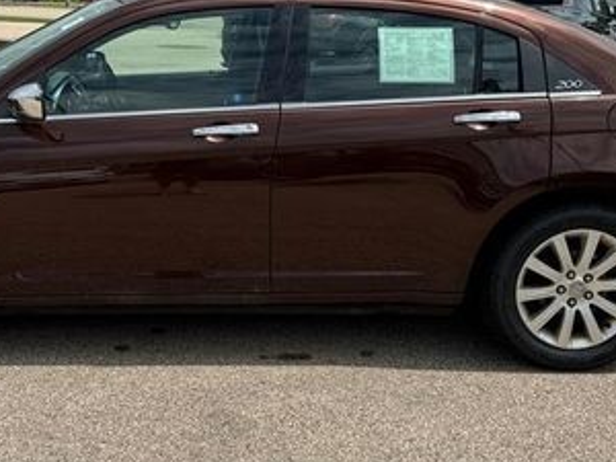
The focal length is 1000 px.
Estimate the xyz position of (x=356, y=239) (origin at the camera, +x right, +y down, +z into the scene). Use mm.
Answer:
(195, 32, 4196)

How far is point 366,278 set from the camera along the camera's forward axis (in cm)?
427

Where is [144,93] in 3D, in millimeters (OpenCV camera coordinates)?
(-679, -573, 4120)

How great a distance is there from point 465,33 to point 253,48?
35.0 inches

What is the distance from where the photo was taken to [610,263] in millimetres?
4362

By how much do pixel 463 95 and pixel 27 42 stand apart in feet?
6.40

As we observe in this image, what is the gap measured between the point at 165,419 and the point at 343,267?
1.00m

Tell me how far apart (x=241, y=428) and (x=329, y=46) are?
160cm

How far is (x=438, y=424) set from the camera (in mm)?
3861

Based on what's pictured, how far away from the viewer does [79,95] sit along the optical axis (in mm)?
4046

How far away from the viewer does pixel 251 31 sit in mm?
4192

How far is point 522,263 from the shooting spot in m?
4.32

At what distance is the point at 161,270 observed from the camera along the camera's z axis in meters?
4.11

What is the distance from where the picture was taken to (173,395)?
3.96m

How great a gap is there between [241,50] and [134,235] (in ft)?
2.94

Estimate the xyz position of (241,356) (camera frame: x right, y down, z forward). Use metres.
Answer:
(-0.29, 0.55, 4.40)

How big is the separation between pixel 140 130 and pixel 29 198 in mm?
523

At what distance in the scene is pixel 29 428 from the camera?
361 centimetres
